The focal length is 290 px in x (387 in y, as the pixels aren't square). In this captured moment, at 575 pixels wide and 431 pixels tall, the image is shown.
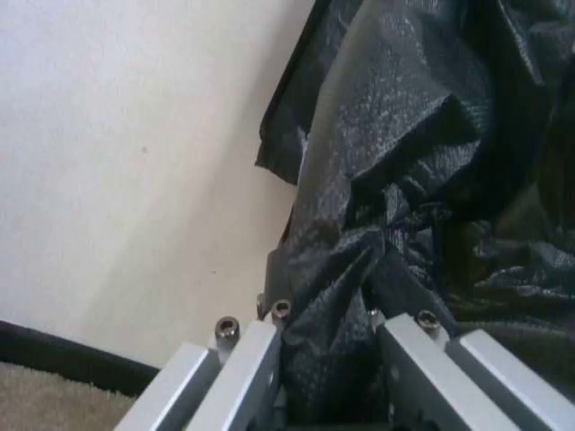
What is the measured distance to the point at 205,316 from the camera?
490 millimetres

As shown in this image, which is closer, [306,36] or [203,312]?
[306,36]

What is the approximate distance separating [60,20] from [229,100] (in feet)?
0.566

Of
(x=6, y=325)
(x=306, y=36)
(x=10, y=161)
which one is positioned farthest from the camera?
(x=6, y=325)

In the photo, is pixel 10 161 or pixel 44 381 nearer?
pixel 10 161

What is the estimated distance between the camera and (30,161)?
33.9 cm

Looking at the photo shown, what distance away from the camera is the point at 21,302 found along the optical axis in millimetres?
424

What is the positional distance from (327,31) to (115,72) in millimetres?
230

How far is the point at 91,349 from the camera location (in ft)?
1.559

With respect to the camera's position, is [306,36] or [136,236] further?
[136,236]

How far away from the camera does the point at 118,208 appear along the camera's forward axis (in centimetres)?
38.3

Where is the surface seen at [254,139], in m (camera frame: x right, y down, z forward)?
(-0.041, -0.077, 0.371)

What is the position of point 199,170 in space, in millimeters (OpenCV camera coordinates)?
(-114, -49, 377)

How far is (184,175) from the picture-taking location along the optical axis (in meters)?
0.377

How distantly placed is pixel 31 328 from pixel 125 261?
18.5cm

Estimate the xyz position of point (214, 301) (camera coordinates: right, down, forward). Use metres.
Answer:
(-0.120, 0.100, 0.478)

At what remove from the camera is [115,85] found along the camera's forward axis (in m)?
0.318

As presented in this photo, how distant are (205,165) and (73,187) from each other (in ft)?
0.544

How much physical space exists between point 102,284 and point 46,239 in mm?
84

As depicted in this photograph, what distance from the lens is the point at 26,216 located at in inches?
14.47

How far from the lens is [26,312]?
432 mm

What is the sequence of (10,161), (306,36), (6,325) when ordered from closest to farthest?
(306,36), (10,161), (6,325)

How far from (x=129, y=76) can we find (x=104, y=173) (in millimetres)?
103
